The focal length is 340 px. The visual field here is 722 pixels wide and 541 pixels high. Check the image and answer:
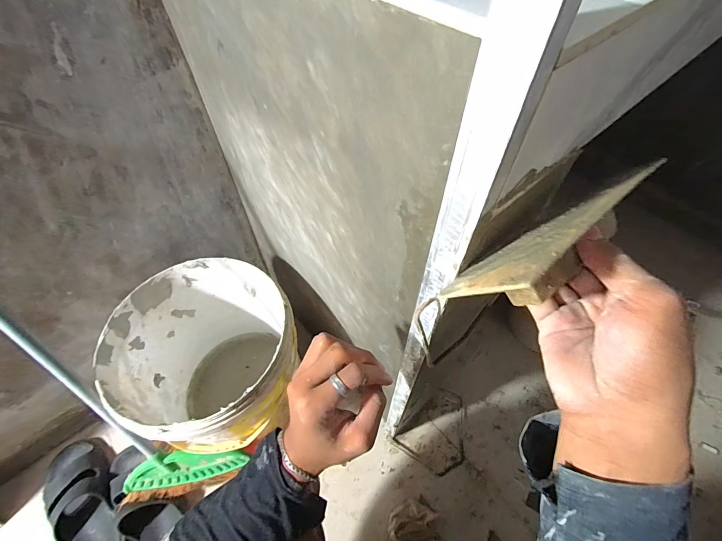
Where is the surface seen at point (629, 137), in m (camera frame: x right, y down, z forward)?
(0.861, -0.426, 1.089)

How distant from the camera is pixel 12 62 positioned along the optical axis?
37.8 cm

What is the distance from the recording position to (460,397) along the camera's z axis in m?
0.840

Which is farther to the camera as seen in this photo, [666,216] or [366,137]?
[666,216]

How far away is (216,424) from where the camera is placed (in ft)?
1.595

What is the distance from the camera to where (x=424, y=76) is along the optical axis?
0.194 m

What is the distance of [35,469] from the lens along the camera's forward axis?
729mm

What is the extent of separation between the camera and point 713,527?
700 mm

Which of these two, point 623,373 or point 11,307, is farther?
point 11,307

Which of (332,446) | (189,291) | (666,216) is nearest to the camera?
(332,446)

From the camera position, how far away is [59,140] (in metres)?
0.450

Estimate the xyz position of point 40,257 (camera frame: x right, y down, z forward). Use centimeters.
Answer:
(-47.8, -1.9, 50.7)

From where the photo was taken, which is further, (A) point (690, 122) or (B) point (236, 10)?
(A) point (690, 122)

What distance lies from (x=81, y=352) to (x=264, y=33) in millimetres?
657

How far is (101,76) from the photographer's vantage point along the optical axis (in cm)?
43.8

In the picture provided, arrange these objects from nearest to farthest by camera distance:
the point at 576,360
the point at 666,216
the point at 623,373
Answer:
1. the point at 623,373
2. the point at 576,360
3. the point at 666,216

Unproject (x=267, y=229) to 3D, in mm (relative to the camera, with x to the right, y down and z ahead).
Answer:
(-182, -80, 662)

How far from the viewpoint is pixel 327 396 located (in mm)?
293

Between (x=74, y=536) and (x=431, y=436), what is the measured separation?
72.0cm

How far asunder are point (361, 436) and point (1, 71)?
0.548 meters

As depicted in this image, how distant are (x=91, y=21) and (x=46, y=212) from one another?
10.36 inches

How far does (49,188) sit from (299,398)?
0.475 m

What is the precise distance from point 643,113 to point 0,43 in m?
1.438
